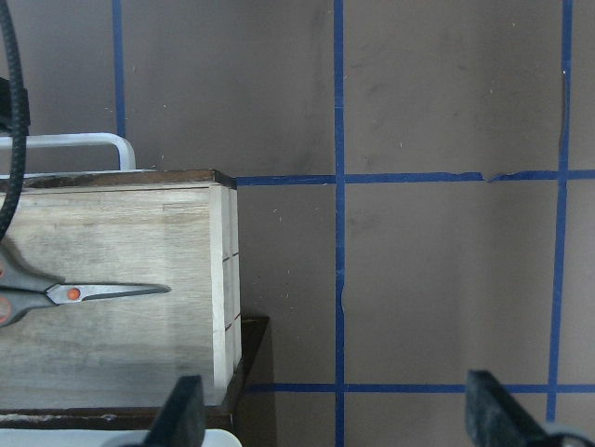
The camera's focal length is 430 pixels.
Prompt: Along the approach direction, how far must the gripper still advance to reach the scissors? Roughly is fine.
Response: 21cm.

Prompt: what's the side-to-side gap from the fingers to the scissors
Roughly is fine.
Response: 25cm left.

